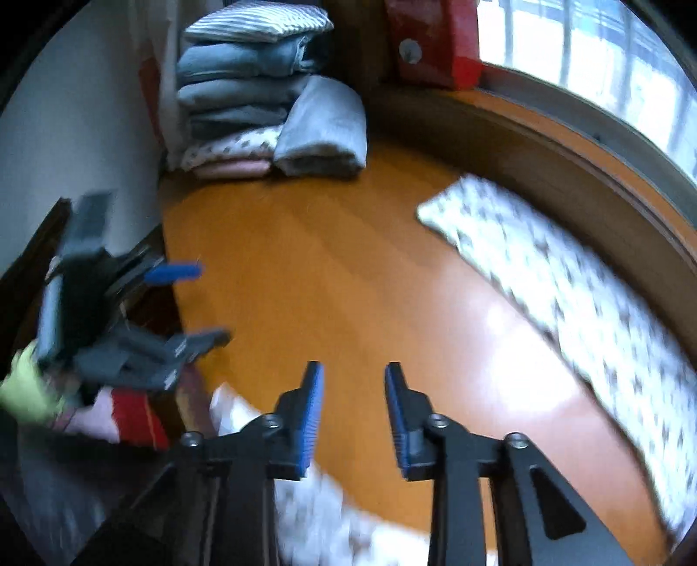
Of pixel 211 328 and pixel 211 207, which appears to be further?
pixel 211 207

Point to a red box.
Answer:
[435, 38]

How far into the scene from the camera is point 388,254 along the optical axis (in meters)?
0.282

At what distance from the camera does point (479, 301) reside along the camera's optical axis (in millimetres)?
235

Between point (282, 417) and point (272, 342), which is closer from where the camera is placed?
point (282, 417)

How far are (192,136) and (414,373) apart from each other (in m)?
0.557

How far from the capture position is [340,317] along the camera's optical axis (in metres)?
0.251

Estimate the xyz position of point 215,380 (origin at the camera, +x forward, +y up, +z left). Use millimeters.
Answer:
(236, -86, 134)

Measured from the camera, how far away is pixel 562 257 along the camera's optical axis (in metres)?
0.240

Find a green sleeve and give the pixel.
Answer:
(21,392)

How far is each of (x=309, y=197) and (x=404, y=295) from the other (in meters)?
0.209

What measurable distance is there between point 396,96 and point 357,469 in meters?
0.538

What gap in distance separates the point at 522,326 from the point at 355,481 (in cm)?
20.0

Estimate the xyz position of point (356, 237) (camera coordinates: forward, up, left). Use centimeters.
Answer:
(30.2, 6.5, -0.9)

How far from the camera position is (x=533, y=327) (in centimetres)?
21.0

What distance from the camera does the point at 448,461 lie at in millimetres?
63

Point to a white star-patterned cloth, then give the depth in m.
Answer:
[566,304], 0.211 m

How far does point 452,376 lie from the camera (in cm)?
20.3

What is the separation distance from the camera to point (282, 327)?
0.838 feet
